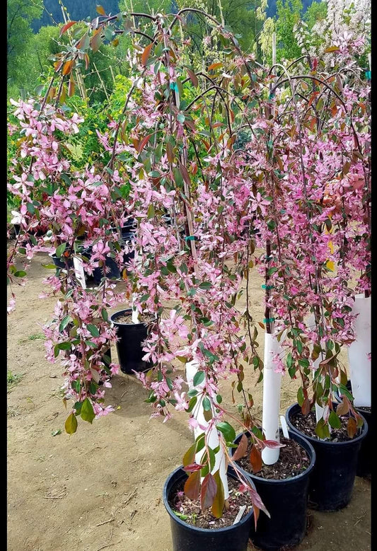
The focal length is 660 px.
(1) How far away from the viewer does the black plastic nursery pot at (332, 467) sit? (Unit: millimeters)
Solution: Its depth is about 2336 millimeters.
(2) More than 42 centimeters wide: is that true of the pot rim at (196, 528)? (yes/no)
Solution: no
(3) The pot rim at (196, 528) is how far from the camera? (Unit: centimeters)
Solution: 197.0 centimeters, roughly.
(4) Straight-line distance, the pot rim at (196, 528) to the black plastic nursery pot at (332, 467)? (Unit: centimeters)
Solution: Just about 61.2 centimeters.
